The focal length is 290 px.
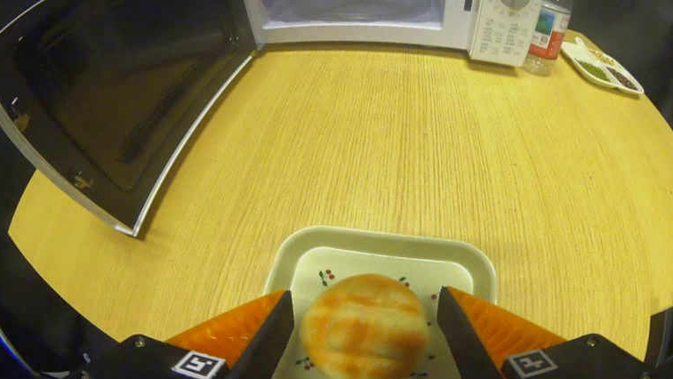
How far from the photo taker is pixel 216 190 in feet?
0.854

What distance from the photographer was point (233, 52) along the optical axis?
1.134ft

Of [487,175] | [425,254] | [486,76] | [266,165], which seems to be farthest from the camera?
[486,76]

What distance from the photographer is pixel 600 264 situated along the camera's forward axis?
15.9cm

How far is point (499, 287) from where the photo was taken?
0.568 ft

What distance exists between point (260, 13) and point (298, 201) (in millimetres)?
331

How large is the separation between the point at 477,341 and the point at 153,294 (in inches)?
10.04

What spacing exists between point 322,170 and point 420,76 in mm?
184

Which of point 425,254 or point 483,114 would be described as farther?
point 483,114

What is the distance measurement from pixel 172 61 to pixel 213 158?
0.135m

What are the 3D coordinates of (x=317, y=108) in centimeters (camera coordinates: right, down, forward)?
(-2.1, -10.0, 30.2)

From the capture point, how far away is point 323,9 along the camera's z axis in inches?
13.88

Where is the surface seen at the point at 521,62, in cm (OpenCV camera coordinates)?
(23.6, -19.0, 28.9)

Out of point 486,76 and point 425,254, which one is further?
point 486,76

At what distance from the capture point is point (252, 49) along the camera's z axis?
0.382 meters

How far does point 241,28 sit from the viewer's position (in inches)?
13.35

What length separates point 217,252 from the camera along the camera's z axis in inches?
8.83

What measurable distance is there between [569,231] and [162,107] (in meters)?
0.404

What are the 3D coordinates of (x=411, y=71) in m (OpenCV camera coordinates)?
(0.089, -0.166, 0.322)

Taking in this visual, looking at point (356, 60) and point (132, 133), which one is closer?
point (132, 133)

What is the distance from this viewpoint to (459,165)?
238mm

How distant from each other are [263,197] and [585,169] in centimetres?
31.3

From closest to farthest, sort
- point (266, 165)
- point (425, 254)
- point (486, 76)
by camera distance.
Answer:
point (425, 254)
point (266, 165)
point (486, 76)
